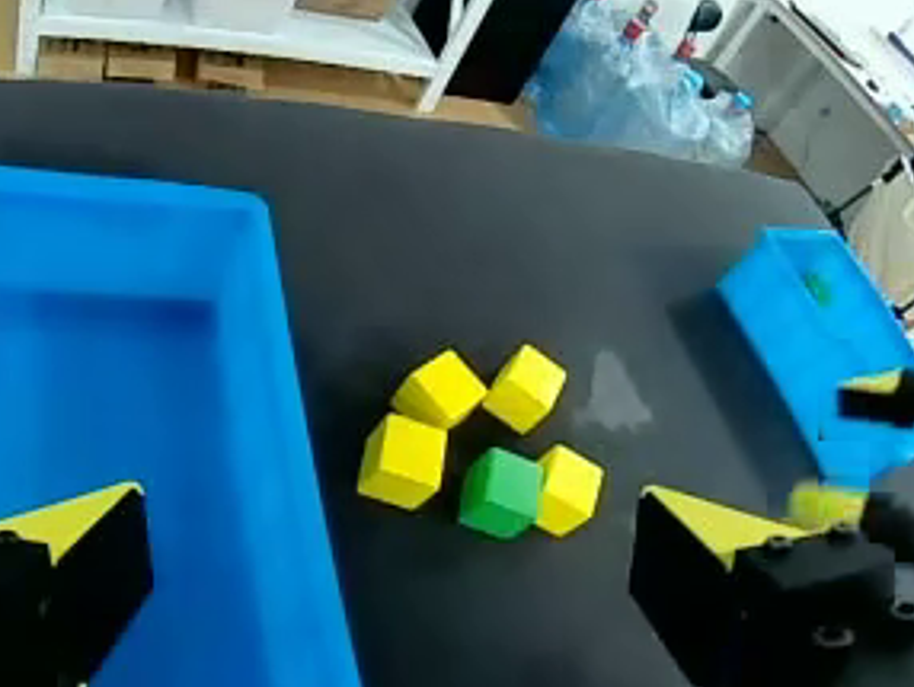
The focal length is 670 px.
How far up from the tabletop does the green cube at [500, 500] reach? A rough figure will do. The green cube at [500, 500] stands 3 cm high.
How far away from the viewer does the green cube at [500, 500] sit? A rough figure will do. The green cube at [500, 500] appears at a camera distance of 29 cm.
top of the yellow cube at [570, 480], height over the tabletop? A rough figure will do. The top of the yellow cube at [570, 480] is 3 cm above the tabletop.
